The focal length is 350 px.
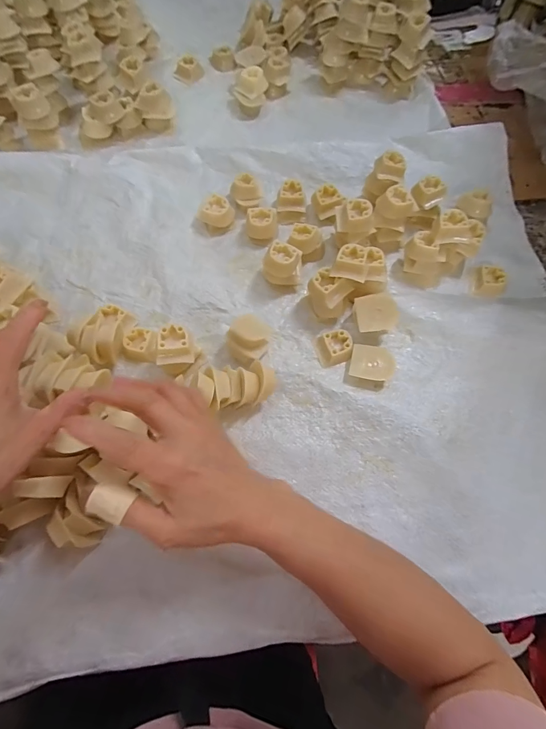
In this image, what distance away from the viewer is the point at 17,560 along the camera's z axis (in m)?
0.32

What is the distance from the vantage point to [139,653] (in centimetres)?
29.6

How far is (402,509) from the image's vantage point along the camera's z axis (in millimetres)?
339

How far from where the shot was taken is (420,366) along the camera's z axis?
0.40 metres

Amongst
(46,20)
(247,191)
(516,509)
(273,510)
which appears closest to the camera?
(273,510)

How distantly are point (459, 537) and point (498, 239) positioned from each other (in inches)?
15.50

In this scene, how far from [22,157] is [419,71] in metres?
0.64

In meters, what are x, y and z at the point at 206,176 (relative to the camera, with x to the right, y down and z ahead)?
(-0.095, -0.268, 0.499)

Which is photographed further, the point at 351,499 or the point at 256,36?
the point at 256,36

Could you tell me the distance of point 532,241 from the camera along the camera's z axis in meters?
0.47

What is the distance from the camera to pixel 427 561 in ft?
1.05

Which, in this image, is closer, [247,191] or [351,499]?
[351,499]

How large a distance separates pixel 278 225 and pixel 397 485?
35.5 centimetres

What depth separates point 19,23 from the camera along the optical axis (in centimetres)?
55.1

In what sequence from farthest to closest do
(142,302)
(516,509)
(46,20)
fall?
1. (46,20)
2. (142,302)
3. (516,509)

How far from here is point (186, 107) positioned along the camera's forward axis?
0.57 m

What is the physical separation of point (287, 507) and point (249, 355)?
179 millimetres

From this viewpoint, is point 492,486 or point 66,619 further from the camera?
point 492,486

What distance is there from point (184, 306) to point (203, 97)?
409 millimetres

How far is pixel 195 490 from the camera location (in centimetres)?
22.1

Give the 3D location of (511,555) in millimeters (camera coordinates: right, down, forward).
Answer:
(221, 177, 325)

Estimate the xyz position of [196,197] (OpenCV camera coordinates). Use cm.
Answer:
(-10.6, -23.2, 48.7)

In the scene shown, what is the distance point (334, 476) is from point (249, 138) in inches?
19.51
